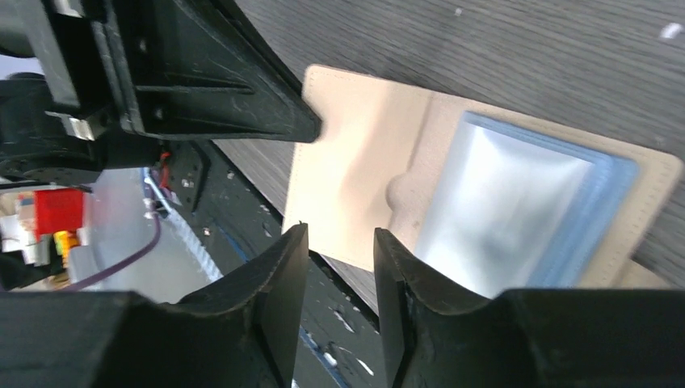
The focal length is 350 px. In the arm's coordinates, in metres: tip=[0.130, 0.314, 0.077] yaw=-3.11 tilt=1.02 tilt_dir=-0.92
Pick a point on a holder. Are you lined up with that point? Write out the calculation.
Holder: pixel (355, 162)
Going straight down, the gripper lands at: (411, 217)
Offset right in the picture ≈ -0.016 m
Offset up in the picture ≈ 0.030 m
Picture right, in the arm's axes = (cos(yaw), sin(yaw)) = (cos(-3.11), sin(-3.11)) = (-1.000, -0.032)
Picture up, in the arm's axes = (-sin(yaw), cos(yaw)) = (0.032, -1.000)
Move = offset right * picture right + offset up * picture up = -0.016 * (-1.000, -0.032) + 0.030 * (0.032, -1.000) = (0.017, -0.029) m
Target = tip + move = (0.130, 0.314) + (0.017, -0.029) = (0.147, 0.285) m
Distance to move = sqrt(0.017^2 + (-0.029)^2) = 0.034 m
Lined up (within 0.02 m)? 0.034 >= 0.02, so no
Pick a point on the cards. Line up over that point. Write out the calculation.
Cards: pixel (518, 202)
Going straight down, the gripper lands at: (411, 217)
Offset right in the picture ≈ 0.053 m
Offset up in the picture ≈ 0.013 m
Picture right, in the arm's axes = (cos(yaw), sin(yaw)) = (cos(-3.11), sin(-3.11)) = (-1.000, -0.032)
Picture up, in the arm's axes = (-sin(yaw), cos(yaw)) = (0.032, -1.000)
Move = offset right * picture right + offset up * picture up = 0.053 * (-1.000, -0.032) + 0.013 * (0.032, -1.000) = (-0.053, -0.015) m
Target = tip + move = (0.130, 0.314) + (-0.053, -0.015) = (0.077, 0.299) m
Distance to move = sqrt((-0.053)^2 + (-0.015)^2) = 0.055 m
Already lined up (within 0.02 m)? 0.055 >= 0.02, so no
